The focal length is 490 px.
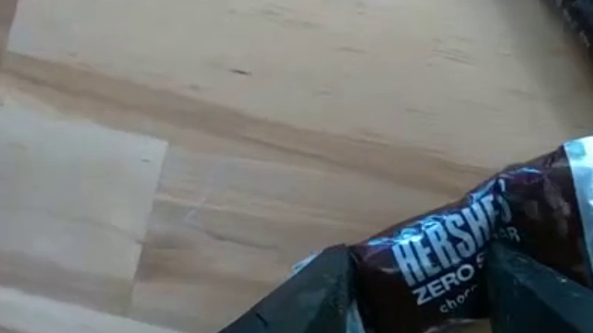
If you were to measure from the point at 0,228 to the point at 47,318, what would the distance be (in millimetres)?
22

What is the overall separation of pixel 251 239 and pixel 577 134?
0.229 ft

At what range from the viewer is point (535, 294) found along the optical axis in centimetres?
7.4

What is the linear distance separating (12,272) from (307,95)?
7.2cm

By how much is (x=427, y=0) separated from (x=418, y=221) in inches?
1.84

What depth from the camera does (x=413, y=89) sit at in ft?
0.326

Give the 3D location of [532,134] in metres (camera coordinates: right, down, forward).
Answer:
(0.048, -0.007, 0.093)

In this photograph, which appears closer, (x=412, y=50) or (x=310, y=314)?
(x=310, y=314)

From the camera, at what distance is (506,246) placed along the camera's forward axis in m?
0.085

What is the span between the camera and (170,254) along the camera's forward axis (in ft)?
0.348

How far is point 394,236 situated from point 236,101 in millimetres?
44

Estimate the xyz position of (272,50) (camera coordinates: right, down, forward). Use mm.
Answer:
(-4, -25, 107)

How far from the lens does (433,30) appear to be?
100mm

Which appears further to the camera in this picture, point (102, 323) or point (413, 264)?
point (102, 323)

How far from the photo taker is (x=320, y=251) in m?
0.100

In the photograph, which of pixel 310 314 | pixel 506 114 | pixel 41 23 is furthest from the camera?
pixel 41 23

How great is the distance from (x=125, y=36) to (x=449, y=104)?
0.071 m

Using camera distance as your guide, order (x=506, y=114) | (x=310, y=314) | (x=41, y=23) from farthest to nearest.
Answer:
(x=41, y=23) → (x=506, y=114) → (x=310, y=314)

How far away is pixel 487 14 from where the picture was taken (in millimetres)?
98

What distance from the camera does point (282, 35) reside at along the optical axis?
107 mm

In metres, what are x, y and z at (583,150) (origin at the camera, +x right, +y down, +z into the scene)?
(0.049, -0.003, 0.076)

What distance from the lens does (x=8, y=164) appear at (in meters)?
0.116
